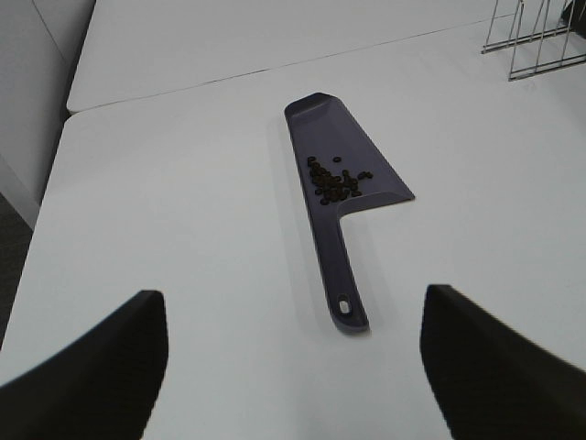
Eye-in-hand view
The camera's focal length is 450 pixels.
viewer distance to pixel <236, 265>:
17.6in
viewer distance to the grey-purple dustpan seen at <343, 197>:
19.2in
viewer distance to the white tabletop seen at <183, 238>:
18.8in
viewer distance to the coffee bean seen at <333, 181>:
19.9in
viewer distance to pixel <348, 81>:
24.7in
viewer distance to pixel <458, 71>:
23.8in
